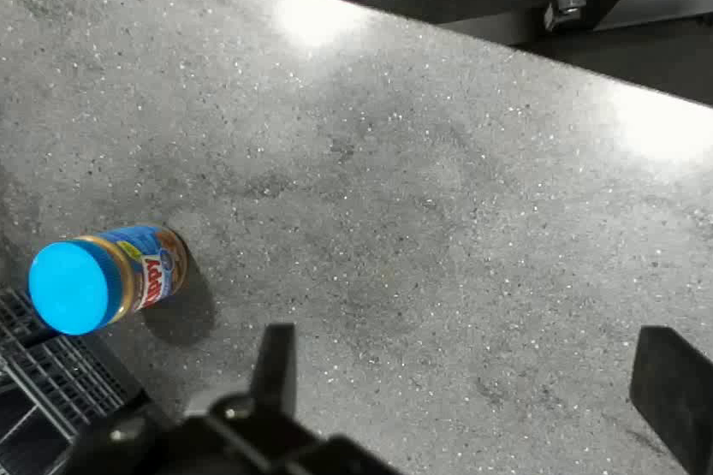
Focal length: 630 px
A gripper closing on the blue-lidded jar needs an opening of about 7.3 cm.
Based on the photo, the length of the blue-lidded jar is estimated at 14.6 cm.
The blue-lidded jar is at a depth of 47.4 cm.
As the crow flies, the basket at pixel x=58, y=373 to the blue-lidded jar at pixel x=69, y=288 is 11.9 cm.
